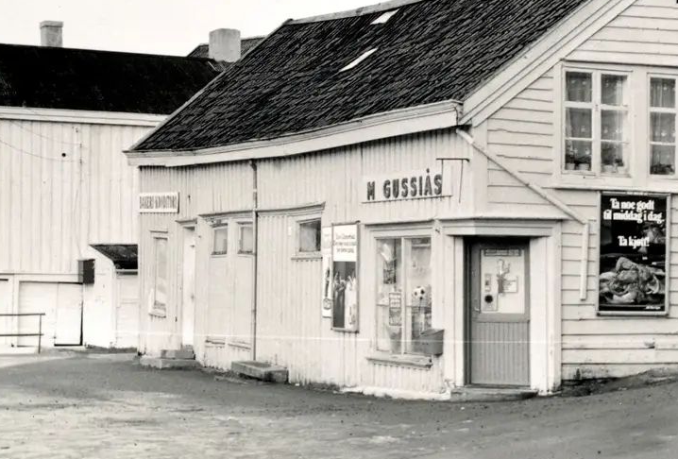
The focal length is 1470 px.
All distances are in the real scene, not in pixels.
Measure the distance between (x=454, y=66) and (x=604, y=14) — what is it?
257 cm

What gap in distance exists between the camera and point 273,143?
25867 mm

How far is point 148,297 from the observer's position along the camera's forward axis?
105 ft

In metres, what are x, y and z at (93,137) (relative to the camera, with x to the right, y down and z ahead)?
(-7.13, -2.68, 42.85)

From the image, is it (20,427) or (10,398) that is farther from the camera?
(10,398)

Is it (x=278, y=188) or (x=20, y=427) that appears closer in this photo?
(x=20, y=427)

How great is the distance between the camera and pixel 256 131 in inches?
1068

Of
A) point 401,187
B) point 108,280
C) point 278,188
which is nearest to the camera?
point 401,187

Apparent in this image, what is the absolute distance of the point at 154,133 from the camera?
3205 cm

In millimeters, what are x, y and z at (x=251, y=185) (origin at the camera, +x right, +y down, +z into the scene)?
(-1615, -814, 27228)

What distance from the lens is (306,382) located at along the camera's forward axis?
82.4ft

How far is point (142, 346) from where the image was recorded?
32.4 m

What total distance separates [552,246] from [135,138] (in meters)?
24.8

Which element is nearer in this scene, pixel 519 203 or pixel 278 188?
pixel 519 203

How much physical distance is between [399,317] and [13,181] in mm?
21965

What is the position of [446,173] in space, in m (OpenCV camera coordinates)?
(1.52, -0.80, 20.73)

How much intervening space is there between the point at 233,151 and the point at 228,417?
901 cm

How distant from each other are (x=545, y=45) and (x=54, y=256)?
2432cm

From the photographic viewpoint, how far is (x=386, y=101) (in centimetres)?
2278

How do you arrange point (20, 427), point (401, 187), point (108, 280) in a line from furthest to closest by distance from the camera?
point (108, 280) > point (401, 187) > point (20, 427)

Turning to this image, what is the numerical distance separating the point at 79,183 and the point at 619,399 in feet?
87.3

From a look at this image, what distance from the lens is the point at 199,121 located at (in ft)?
101

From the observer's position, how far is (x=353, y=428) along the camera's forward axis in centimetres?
1798
